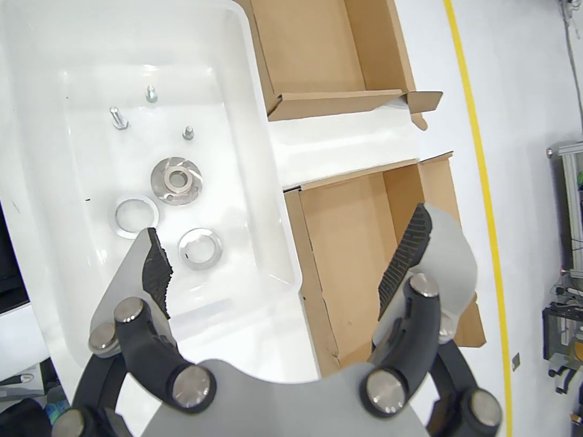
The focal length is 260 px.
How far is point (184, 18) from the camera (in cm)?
23.8
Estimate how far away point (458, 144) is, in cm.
166.0
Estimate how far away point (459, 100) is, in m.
1.677
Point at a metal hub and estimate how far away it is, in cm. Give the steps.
Location: (176, 180)
Endpoints: (176, 157), (176, 205)
Apparent size = 205 - 157 = 48 px
Real size: about 5.7 cm
Distance = focal length * real size / apparent size = 260 * 5.7 / 48 = 30.9 cm
